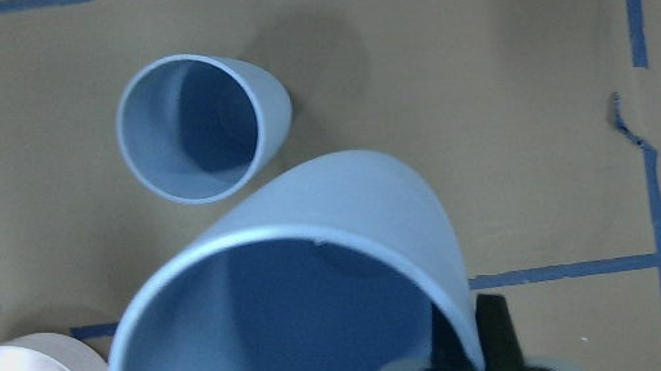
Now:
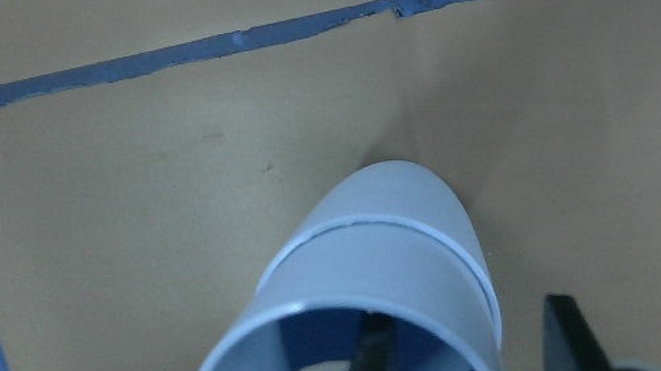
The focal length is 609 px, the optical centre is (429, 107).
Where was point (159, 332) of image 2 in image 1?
[83, 185]
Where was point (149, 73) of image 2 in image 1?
[89, 0]
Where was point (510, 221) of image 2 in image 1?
[329, 120]
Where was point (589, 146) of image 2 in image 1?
[384, 71]
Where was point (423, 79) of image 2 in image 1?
[273, 17]
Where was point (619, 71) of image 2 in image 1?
[406, 20]
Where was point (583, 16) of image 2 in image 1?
out of view
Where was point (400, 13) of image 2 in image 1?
out of view
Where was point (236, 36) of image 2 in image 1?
out of view
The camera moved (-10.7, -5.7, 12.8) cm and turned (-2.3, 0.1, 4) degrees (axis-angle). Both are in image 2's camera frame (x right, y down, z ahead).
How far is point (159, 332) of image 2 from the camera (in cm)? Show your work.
Match in image 1: (83, 185)
Lens distortion: small
Corrected for the turn = (83, 185) rotated by (2.3, -0.1, -4) degrees = (89, 184)
Parallax in y = 184 - 332 = -148 px
Pixels from centre = 184 - 107 = 77 px
Depth = (focal length × move down - pixels from centre × move ahead) / parallax = (609 × (-5.7) - 77 × 12.8) / (-148) = (-3471.3 - 985.6) / (-148) = -4456.9 / (-148) = 30.1 cm
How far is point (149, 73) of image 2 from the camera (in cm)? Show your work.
Match in image 1: (89, 0)
Lens distortion: small
Corrected for the turn = (89, 0) rotated by (2.3, -0.1, -4) degrees = (78, -1)
Parallax in y = -1 - 73 = -74 px
Pixels from centre = -1 - 107 = -108 px
Depth = (focal length × move down - pixels from centre × move ahead) / parallax = (609 × (-5.7) - (-108) × 12.8) / (-74) = (-3471.3 - (-1382.4)) / (-74) = -2088.9 / (-74) = 28.2 cm
